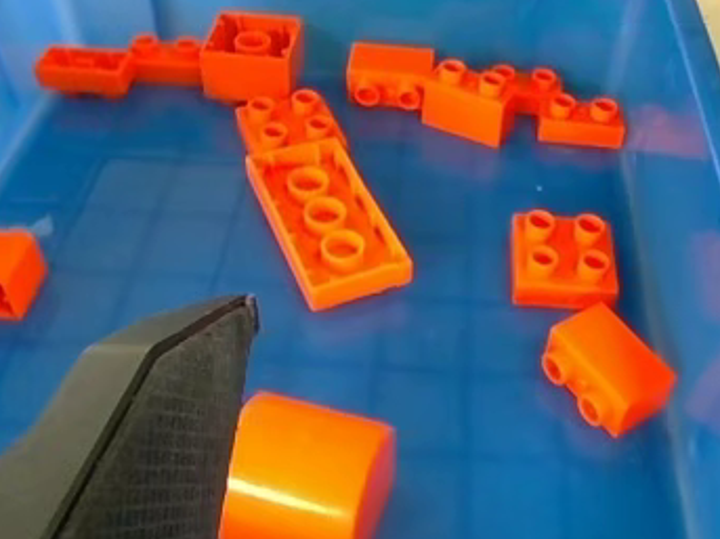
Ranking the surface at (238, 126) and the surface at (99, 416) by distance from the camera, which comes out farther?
surface at (238, 126)
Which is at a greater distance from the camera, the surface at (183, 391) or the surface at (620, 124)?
surface at (620, 124)
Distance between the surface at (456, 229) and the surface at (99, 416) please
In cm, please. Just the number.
19.6
